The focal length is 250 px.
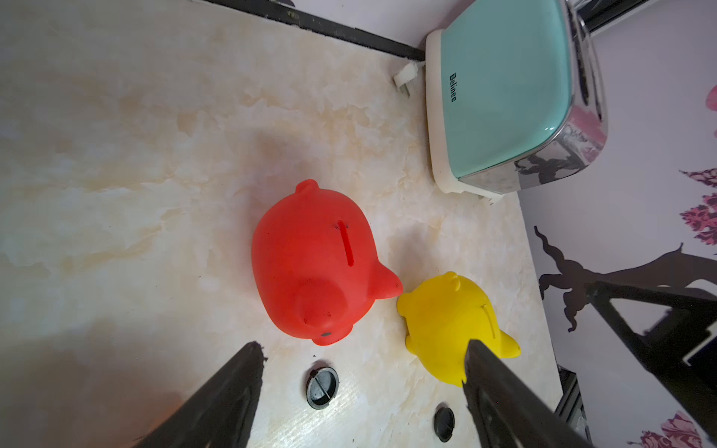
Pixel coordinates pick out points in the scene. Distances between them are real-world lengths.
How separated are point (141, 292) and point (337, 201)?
6.26 inches

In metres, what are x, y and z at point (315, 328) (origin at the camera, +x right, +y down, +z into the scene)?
(-0.030, 0.069, 0.162)

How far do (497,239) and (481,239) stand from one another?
0.198 ft

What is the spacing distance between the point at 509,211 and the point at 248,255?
0.550 meters

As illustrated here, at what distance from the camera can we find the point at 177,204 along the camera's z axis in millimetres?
208

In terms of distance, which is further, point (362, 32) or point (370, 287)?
point (362, 32)

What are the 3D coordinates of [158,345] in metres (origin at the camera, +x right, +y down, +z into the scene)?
(-0.153, 0.092, 0.188)

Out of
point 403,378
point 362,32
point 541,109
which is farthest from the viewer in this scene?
point 362,32

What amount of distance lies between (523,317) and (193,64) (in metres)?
0.670

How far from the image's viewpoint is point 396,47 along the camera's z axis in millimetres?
428

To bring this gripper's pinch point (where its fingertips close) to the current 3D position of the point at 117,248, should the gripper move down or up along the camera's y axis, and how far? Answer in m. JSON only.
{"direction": "up", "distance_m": 0.027}

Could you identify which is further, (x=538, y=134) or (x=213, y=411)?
(x=538, y=134)

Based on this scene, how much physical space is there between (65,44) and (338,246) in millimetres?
240

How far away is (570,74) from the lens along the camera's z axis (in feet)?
0.902

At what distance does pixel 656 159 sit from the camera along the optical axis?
0.477 m

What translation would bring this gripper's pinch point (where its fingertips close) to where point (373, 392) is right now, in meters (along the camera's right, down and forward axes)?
(0.013, 0.143, 0.197)

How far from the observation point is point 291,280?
0.171m

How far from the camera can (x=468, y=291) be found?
0.282m

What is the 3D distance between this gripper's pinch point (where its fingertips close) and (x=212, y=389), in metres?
0.049

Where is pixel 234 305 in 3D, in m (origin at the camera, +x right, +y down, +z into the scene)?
(-0.113, 0.075, 0.221)

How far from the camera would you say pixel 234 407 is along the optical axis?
78mm

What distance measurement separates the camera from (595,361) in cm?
61.1

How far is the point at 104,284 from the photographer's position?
17.6 cm

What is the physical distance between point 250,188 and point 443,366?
0.881 feet

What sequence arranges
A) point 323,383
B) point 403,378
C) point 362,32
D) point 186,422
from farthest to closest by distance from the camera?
point 362,32 > point 403,378 > point 323,383 > point 186,422

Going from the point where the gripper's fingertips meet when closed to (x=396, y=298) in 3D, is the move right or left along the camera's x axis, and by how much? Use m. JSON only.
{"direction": "right", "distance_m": 0.046}

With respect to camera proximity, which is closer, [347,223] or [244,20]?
[347,223]
